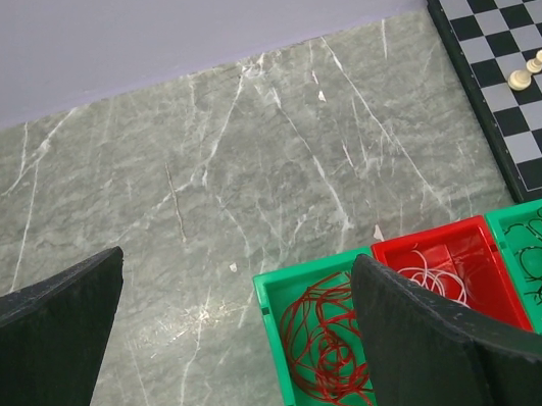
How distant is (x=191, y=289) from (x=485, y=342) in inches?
16.48

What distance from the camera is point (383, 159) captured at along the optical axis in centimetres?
51.2

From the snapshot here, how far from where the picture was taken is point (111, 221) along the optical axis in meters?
0.480

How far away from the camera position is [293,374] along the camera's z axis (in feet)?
1.407

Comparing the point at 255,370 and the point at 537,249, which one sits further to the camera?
the point at 537,249

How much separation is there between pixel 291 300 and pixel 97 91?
0.368 meters

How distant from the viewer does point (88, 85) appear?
0.507 meters

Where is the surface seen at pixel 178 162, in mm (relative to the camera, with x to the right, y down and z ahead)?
(-118, -51, 504)

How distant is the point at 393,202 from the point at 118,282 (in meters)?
0.410

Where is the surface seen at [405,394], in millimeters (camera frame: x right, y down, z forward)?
(32, 46, 95)

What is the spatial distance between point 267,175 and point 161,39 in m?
0.210

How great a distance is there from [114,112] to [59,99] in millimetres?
73

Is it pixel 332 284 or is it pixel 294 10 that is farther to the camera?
pixel 294 10

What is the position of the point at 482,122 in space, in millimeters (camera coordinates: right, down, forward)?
(264, -100, 513)

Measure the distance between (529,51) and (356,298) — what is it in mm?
553

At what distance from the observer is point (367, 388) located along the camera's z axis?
0.424m

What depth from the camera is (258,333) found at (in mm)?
447

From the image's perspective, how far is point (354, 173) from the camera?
50.5cm

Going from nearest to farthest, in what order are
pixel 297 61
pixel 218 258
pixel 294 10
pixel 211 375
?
1. pixel 211 375
2. pixel 218 258
3. pixel 294 10
4. pixel 297 61

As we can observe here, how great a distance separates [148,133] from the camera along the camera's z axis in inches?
20.28

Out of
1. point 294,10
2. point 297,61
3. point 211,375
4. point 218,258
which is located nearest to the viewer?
point 211,375

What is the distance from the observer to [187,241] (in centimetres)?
47.6
